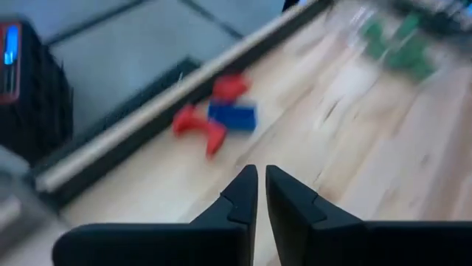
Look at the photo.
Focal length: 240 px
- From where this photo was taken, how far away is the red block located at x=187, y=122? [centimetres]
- About 29.4 cm.
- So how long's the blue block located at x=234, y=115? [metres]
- I'd put the blue block located at x=234, y=115 at 0.063 m.
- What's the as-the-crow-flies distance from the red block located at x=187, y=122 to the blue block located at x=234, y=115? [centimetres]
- Somewhere around 6.4 cm.
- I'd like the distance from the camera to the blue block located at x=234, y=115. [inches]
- Approximately 12.6 in.
